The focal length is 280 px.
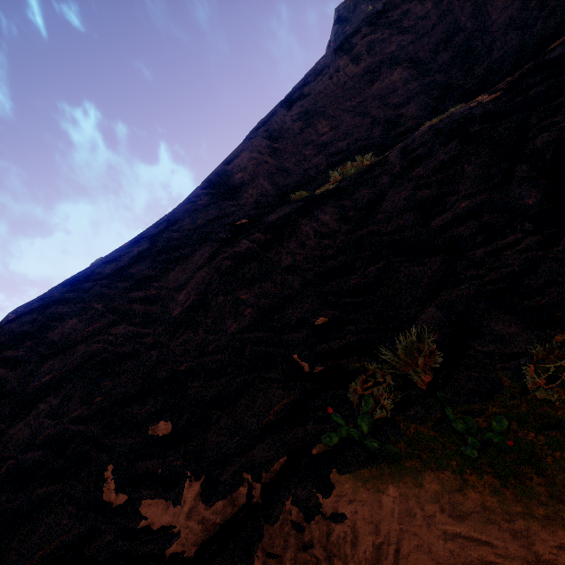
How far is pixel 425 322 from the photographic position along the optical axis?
4.10 meters

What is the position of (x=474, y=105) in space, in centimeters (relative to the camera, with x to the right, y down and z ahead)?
(457, -423, 678)

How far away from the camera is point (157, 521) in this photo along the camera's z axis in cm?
317

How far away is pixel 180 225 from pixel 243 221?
2.34 metres

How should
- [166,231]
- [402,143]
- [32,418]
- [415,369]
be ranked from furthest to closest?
1. [166,231]
2. [402,143]
3. [32,418]
4. [415,369]

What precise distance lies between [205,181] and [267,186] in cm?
245

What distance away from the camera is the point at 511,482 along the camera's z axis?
2.20m

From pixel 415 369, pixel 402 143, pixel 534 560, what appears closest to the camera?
pixel 534 560

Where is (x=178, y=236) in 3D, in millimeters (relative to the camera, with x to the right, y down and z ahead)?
(-3155, -1413, 8603)

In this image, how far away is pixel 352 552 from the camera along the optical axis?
224 centimetres

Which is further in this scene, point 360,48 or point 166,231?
point 360,48

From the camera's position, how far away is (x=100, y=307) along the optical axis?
275 inches

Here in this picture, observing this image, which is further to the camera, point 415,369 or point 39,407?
point 39,407

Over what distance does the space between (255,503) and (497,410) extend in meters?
2.59

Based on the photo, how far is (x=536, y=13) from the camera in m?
7.84

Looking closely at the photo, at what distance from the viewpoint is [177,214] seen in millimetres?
9814

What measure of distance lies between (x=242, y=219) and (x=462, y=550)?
25.6ft

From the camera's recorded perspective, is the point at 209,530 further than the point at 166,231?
No

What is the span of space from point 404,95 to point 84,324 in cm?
1184

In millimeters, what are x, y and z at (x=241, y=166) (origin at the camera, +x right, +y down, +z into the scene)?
(-1524, -4294, 10523)

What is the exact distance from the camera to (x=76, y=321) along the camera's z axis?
6.75 meters

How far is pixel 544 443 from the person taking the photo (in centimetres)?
232

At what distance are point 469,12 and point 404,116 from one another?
4047 millimetres
